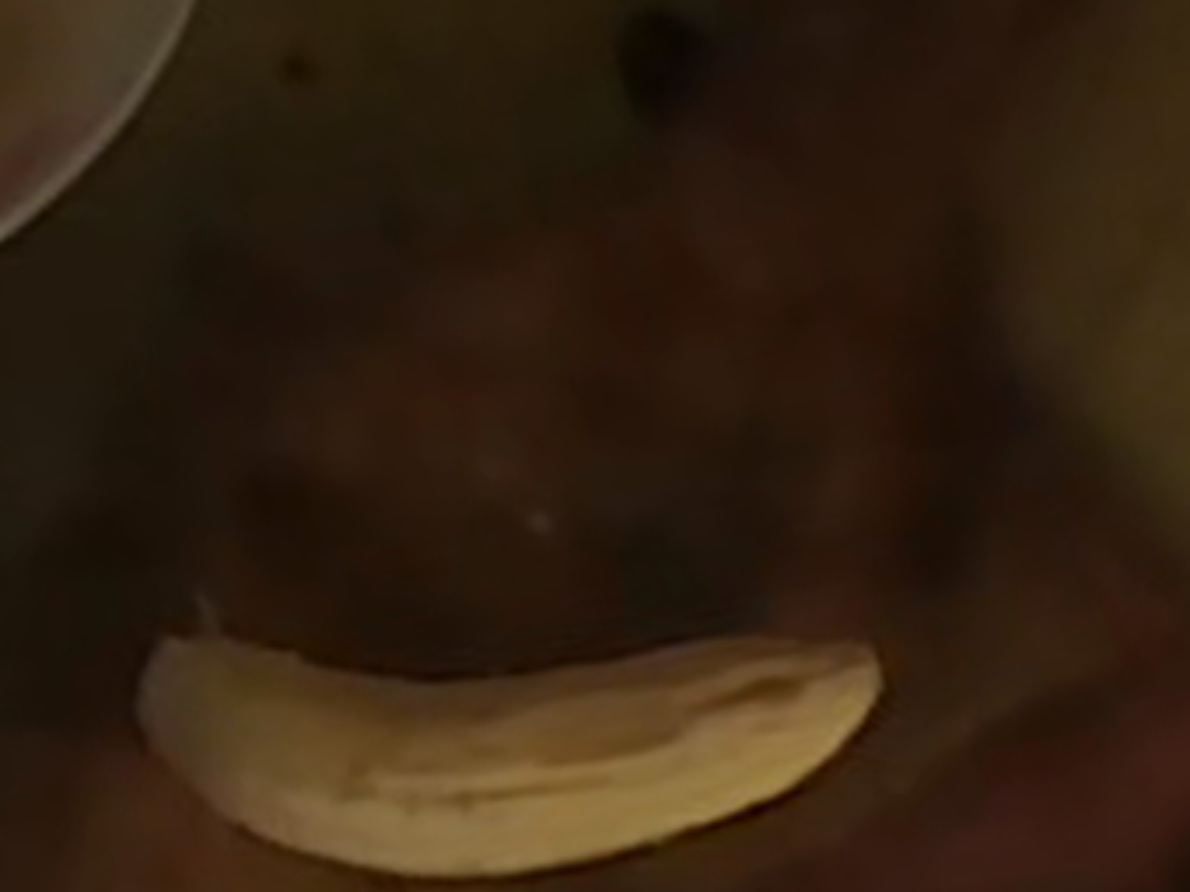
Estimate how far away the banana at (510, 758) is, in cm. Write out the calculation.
Opposite edges: (135, 710), (876, 710)
Actual size: about 9.5 cm
Size in the image = 876 - 135 = 741 px
Focal length: about 2810 px
Distance from the camera = focal length * actual size / size in the image = 2810 * 9.5 / 741 = 36.0 cm
